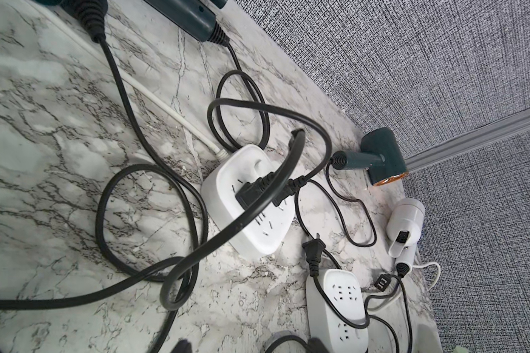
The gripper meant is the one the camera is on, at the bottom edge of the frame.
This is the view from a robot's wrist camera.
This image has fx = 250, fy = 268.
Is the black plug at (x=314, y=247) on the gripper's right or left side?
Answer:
right
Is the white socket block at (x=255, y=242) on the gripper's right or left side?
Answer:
right
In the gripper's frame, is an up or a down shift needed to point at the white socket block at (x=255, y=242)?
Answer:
down
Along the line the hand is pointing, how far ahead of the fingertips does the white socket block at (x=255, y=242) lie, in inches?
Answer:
about 5.3 in
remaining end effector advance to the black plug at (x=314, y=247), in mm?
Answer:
about 201 mm
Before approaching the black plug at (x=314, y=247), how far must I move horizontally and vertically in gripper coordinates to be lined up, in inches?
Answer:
3.4 in right, then 3.9 in down
